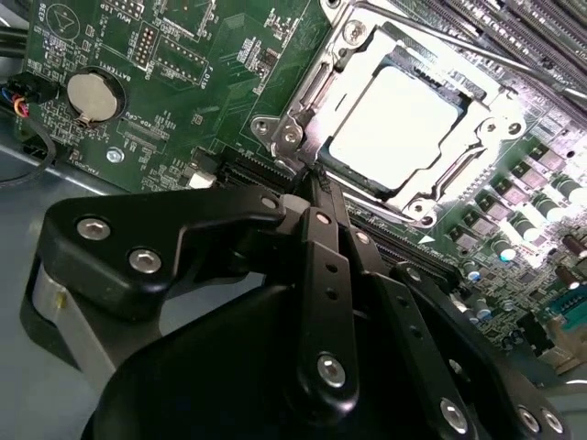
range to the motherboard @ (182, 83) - 15 cm
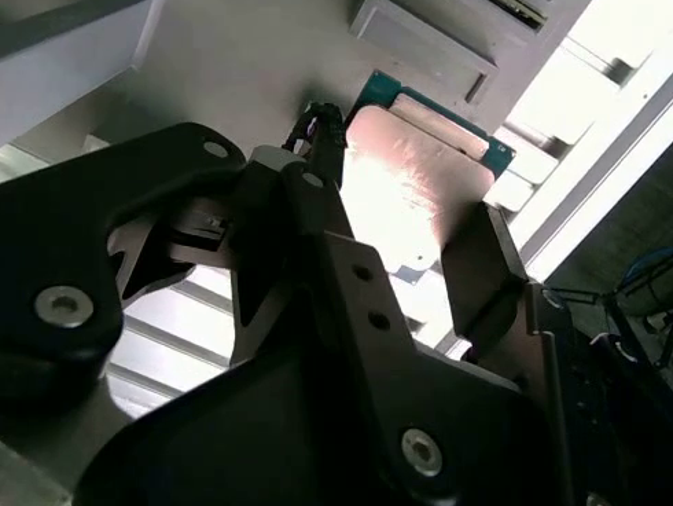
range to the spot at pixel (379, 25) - 20 cm
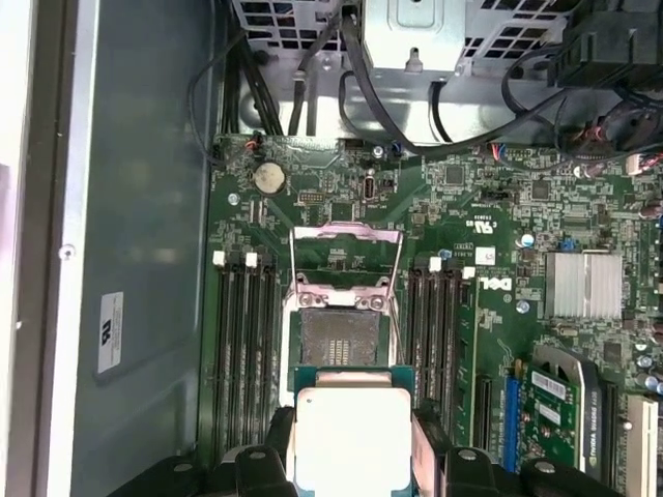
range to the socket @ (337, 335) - 27 cm
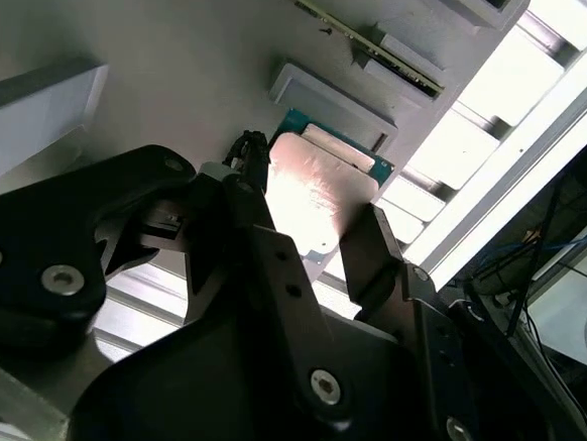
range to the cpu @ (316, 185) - 15 cm
